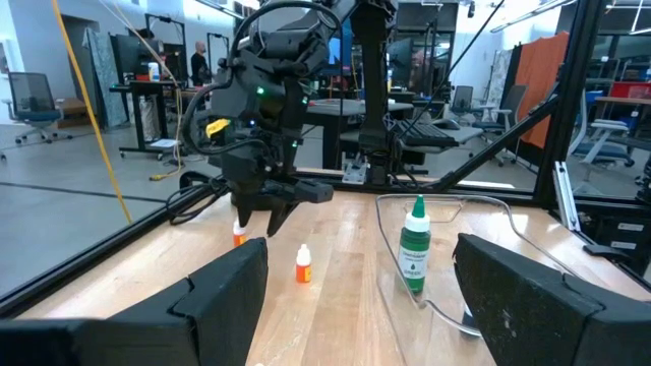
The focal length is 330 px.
Check the length of the green-tipped bottle located at (414, 237). -> Roughly 4.6 inches.
How wide does the hand have to open to take the green-tipped bottle located at (414, 237)? -> Roughly 1.4 inches.
Tell me the distance from the camera to the tiny bottle located at (303, 258). -> Roughly 17.0 inches.
